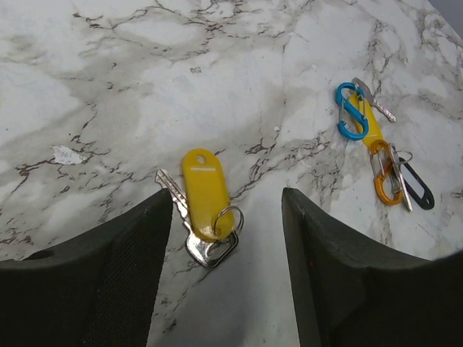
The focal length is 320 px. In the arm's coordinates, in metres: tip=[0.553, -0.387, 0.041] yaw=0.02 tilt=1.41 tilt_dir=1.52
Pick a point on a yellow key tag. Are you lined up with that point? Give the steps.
Yellow key tag: pixel (205, 184)
Spot straight below the gripper: (217, 203)
Gap right in the picture: about -0.007 m
Gap up in the picture: about 0.010 m
Picture right, in the arm's axes = (cos(yaw), sin(yaw)) = (cos(0.02), sin(0.02)) = (1.000, 0.020)
Picture up, in the arm's axes = (-sin(yaw), cos(yaw)) = (-0.020, 1.000)
Move = gap right * picture right + gap up * picture up = -0.007 * (1.000, 0.020) + 0.010 * (-0.020, 1.000) = (-0.007, 0.010) m
Target = tip + move = (0.553, -0.387) + (-0.007, 0.010) = (0.546, -0.377) m
Distance to move = sqrt((-0.007)^2 + 0.010^2) = 0.012 m
Lined up (within 0.02 m)? 0.012 < 0.02, so yes
